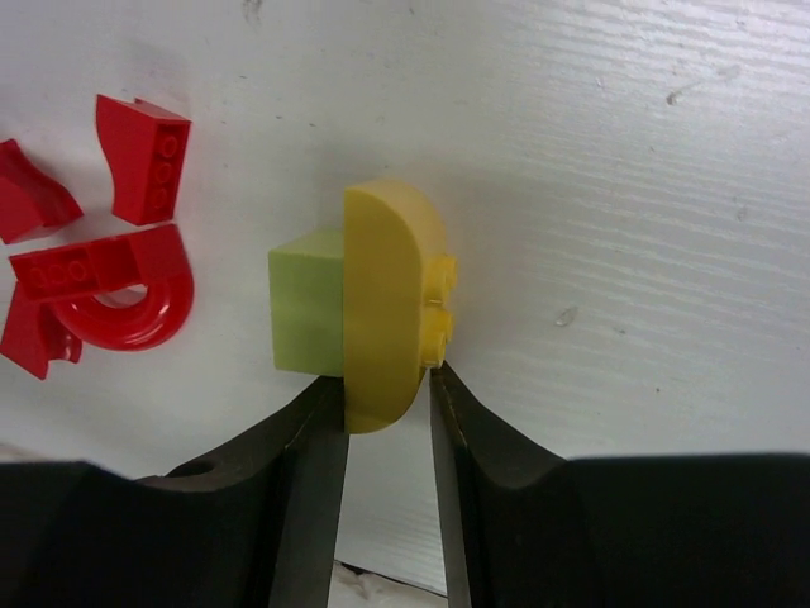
Is the list [the light green lego at pixel [308, 265], the red lego at pixel [144, 138]] already sorted by image x from largest to smallest, with x growing rightward? Yes.
To tow the light green lego at pixel [308, 265] over to the red lego at pixel [144, 138], which way should the robot drag it, left or right? Left.
